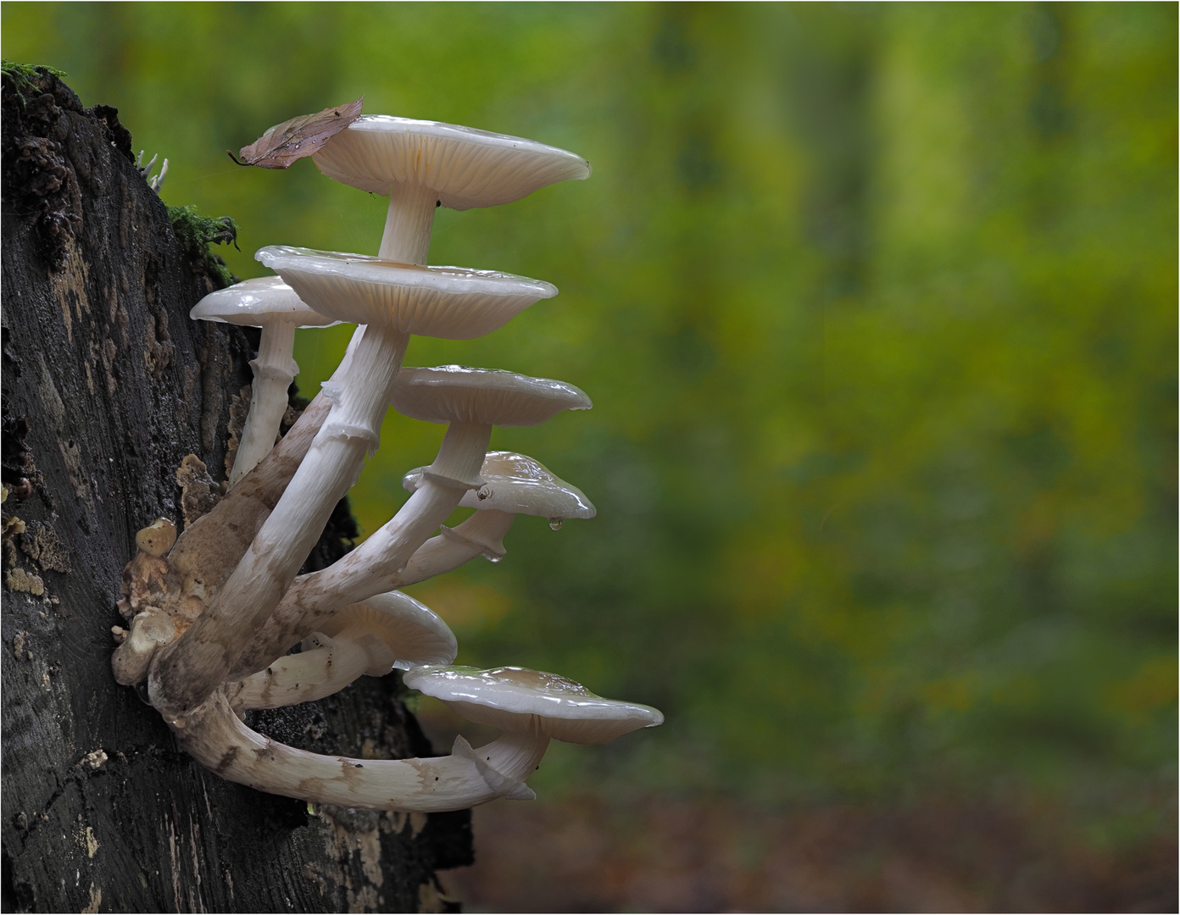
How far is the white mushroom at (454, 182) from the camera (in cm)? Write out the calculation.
Endpoints: (380, 258), (575, 154)
Physical size ≈ 4.5 cm
Apparent size = √((575 - 380)² + (258 - 154)²) = 221 px
Focal length ≈ 3930 px
Depth = focal length · physical size / apparent size = 3930 · 4.5 / 221 = 80.0 cm
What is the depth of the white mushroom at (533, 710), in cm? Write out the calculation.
Endpoints: (410, 671), (633, 731)
Physical size ≈ 4.8 cm
Apparent size = √((633 - 410)² + (731 - 671)²) = 231 px
Depth = focal length · physical size / apparent size = 3930 · 4.8 / 231 = 81.7 cm
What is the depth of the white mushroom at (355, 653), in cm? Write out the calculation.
Endpoints: (225, 687), (448, 625)
Physical size ≈ 5.0 cm
Apparent size = √((448 - 225)² + (687 - 625)²) = 231 px
Depth = focal length · physical size / apparent size = 3930 · 5.0 / 231 = 85.1 cm
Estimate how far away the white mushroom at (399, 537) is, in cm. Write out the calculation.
Endpoints: (228, 677), (589, 399)
Physical size ≈ 9.4 cm
Apparent size = √((589 - 228)² + (677 - 399)²) = 456 px
Depth = focal length · physical size / apparent size = 3930 · 9.4 / 456 = 81.0 cm
